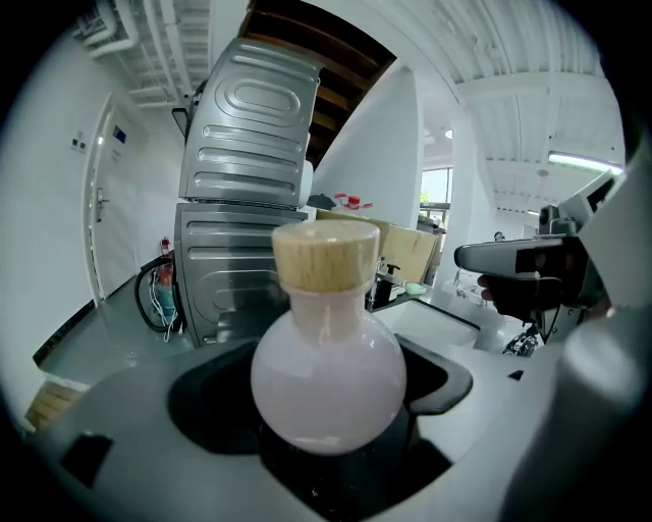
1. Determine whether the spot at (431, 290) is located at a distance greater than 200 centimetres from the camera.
No.
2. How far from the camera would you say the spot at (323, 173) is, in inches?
79.3
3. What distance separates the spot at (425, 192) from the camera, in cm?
450.4
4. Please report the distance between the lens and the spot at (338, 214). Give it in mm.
762
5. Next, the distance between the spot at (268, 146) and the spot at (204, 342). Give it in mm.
885
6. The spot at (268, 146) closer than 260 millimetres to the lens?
No.
